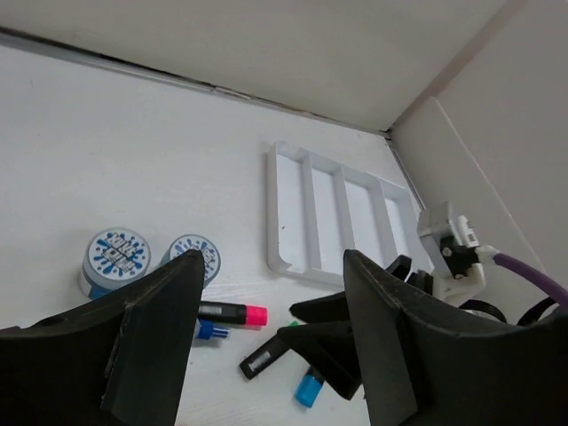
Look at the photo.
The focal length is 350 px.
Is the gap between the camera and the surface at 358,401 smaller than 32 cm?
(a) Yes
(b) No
b
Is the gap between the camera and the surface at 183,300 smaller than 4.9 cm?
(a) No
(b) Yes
a
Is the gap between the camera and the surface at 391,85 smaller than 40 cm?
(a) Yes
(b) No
b
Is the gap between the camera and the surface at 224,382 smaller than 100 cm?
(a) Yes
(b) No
a
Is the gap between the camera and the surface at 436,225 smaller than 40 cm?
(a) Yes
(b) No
a
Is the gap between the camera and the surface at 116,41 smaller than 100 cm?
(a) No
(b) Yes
b
